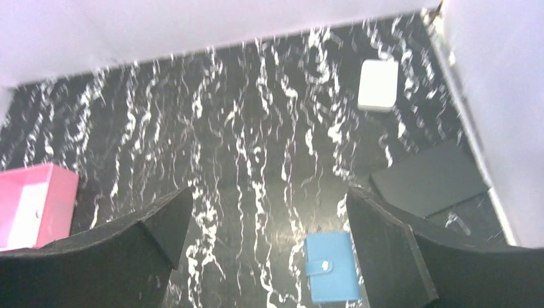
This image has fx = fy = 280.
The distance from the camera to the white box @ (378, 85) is 56 cm.
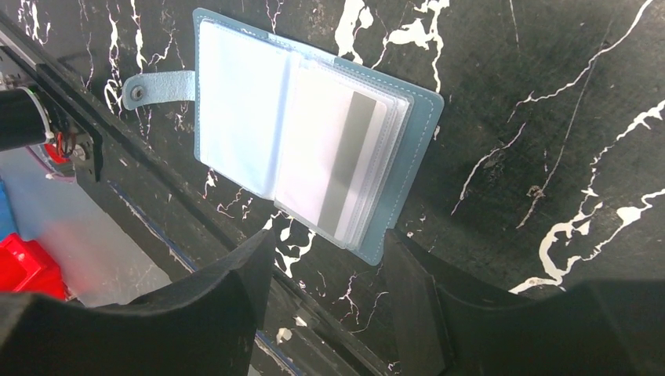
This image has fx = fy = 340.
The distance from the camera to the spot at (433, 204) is 17 cm.
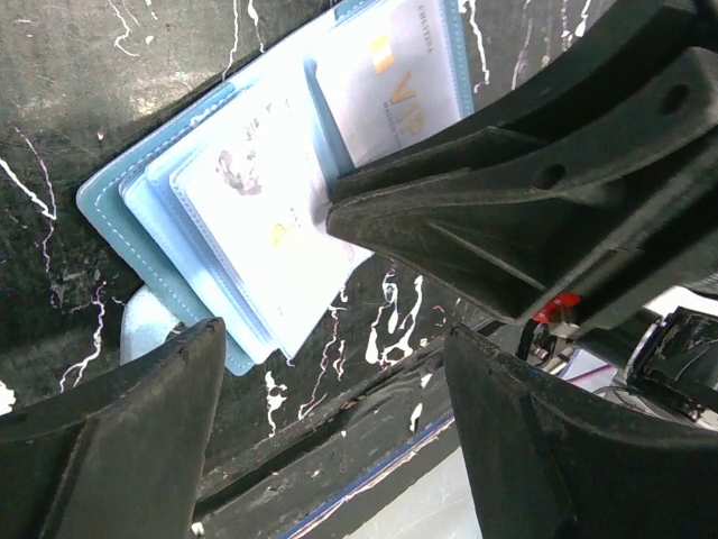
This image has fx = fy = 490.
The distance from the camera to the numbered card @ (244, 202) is 15 cm.
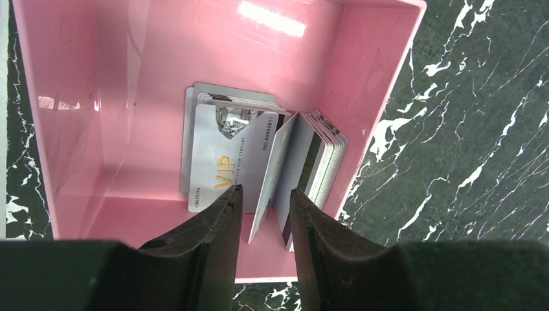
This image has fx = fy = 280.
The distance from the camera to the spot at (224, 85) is 18 cm.
